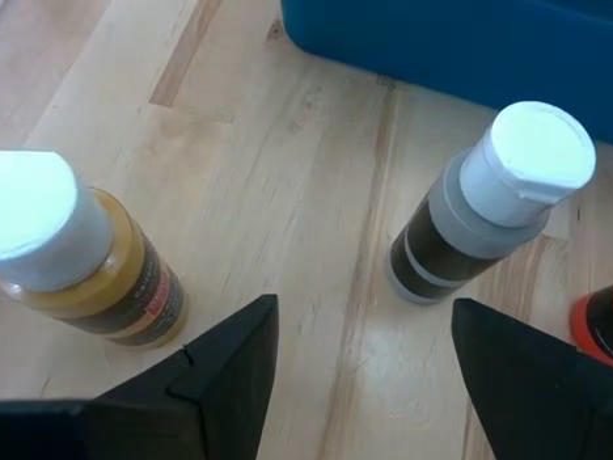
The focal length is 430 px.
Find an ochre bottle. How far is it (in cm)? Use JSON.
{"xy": [43, 230], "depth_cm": 8.2}
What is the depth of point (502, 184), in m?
0.10
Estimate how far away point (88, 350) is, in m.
0.17
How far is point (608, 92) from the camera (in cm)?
20.0
